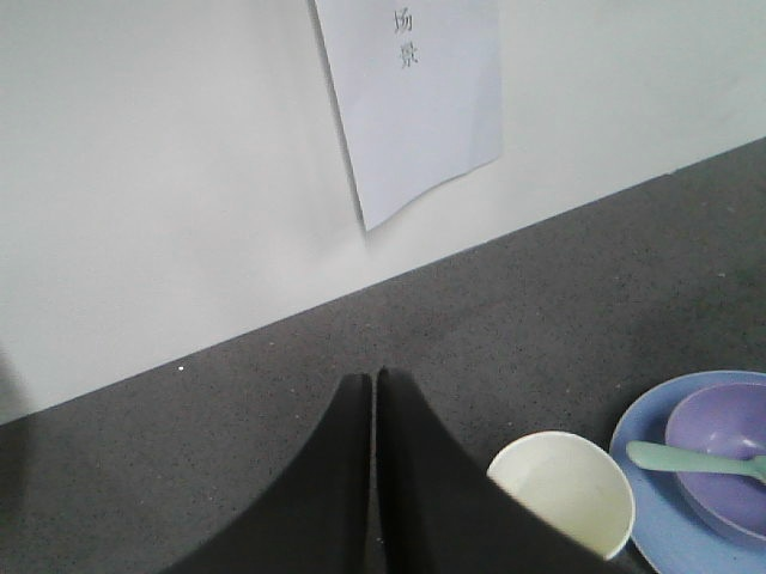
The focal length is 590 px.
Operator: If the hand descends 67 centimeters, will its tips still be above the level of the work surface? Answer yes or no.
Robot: no
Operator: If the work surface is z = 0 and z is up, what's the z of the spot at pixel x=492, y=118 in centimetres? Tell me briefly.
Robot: It's 16.5 centimeters up.
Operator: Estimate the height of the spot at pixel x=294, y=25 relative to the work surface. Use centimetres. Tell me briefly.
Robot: It's 31.8 centimeters up.
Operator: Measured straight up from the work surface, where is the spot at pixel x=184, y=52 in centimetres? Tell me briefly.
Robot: It's 32.2 centimeters up.
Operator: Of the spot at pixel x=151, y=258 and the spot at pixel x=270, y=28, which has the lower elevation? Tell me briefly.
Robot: The spot at pixel x=151, y=258 is lower.
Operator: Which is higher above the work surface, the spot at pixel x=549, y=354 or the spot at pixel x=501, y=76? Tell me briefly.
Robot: The spot at pixel x=501, y=76 is higher.
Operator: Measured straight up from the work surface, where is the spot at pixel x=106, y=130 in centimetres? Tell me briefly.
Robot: It's 27.6 centimeters up.
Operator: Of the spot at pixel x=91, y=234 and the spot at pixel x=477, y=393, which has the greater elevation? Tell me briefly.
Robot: The spot at pixel x=91, y=234 is higher.
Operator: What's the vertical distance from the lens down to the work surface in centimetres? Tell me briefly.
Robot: The camera is at 48.1 centimeters.
